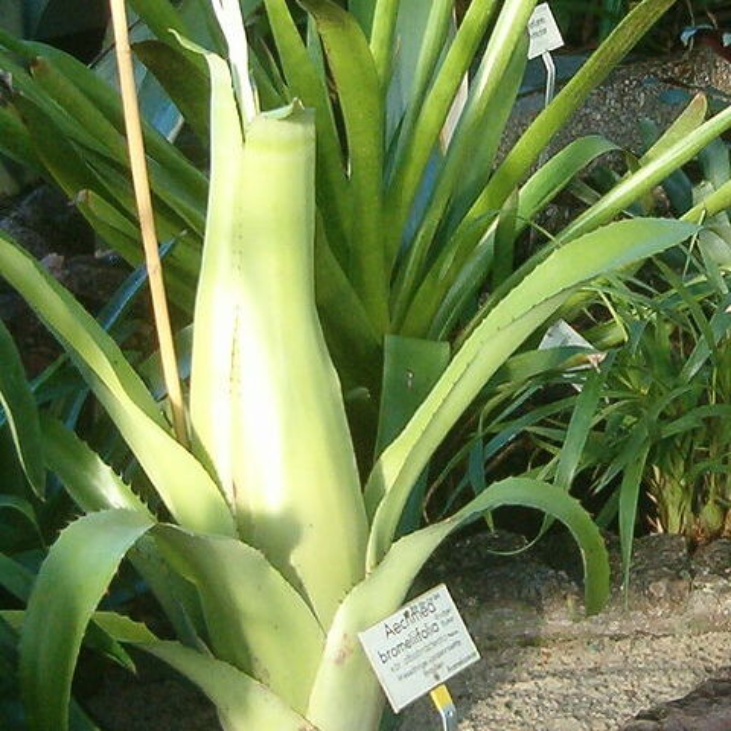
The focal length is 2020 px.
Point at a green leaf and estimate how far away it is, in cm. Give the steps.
Location: (273, 358)
Edges: (218, 61), (323, 619)
Size in pixels = sqrt((323 - 218)^2 + (619 - 61)^2) = 568 px
Actual size: about 52.9 cm
Distance = focal length * actual size / size in pixels = 2020 * 52.9 / 568 = 188.1 cm
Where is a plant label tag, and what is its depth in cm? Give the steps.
Location: (419, 648)
Edges: (381, 686), (456, 606)
Size in pixels = sqrt((456 - 381)^2 + (686 - 606)^2) = 110 px
Actual size: about 10.4 cm
Distance = focal length * actual size / size in pixels = 2020 * 10.4 / 110 = 191.0 cm
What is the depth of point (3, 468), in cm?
219.4
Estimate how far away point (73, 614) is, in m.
1.747
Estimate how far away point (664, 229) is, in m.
1.871
